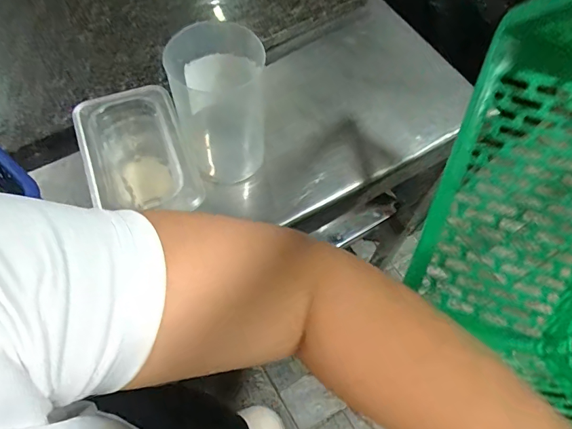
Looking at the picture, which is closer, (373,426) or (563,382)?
(563,382)

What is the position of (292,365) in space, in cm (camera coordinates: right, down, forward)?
(2.0, 44.1, 126.9)

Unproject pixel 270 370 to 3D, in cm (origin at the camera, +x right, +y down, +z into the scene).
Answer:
(-4.5, 45.2, 126.3)

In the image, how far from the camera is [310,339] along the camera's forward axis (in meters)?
0.233

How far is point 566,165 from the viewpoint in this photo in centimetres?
42.7

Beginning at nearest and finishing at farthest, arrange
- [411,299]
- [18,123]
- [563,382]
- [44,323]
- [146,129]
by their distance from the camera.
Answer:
1. [44,323]
2. [411,299]
3. [563,382]
4. [146,129]
5. [18,123]

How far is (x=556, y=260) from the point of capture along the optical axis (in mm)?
445

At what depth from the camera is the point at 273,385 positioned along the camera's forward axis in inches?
50.71

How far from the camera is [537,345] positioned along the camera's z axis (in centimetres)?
46.9

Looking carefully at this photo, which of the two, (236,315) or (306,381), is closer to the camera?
(236,315)

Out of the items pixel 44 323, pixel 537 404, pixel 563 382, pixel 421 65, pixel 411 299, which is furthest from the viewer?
pixel 421 65

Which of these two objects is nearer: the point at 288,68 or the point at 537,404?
the point at 537,404

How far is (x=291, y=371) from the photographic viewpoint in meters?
1.273

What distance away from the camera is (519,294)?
0.465m

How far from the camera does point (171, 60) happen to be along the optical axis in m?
0.472

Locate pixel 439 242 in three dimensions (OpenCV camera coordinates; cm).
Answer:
(16.9, 3.1, 47.9)

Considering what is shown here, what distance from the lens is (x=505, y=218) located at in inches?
17.91

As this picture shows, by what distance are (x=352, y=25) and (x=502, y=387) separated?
0.658 m

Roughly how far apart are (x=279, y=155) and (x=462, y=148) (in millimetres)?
249

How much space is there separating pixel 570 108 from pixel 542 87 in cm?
3.3

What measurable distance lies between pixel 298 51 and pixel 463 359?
58.7 cm

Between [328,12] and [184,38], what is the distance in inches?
13.93

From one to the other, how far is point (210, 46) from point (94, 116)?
15.0 cm
